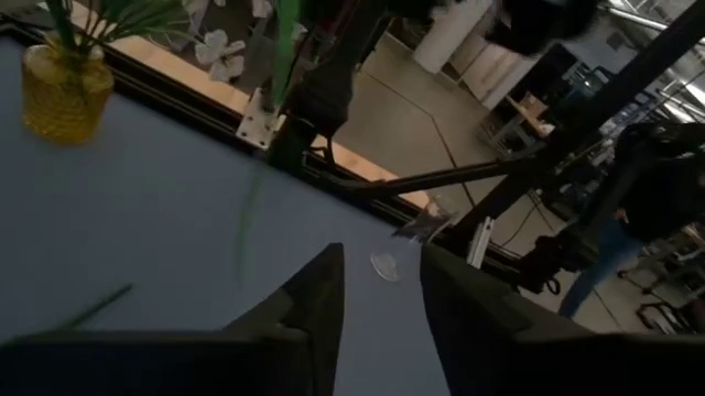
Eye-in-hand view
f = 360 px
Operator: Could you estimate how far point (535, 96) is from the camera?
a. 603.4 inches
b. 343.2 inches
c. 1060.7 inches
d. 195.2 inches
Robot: d
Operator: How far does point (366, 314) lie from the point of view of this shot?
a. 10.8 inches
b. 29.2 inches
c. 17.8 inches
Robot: c
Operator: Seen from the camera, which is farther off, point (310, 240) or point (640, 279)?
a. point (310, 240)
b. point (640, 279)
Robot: b
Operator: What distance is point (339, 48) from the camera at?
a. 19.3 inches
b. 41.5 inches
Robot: a
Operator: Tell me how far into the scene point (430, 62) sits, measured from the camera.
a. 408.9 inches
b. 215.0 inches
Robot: b
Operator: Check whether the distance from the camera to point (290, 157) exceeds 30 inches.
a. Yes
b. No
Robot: b
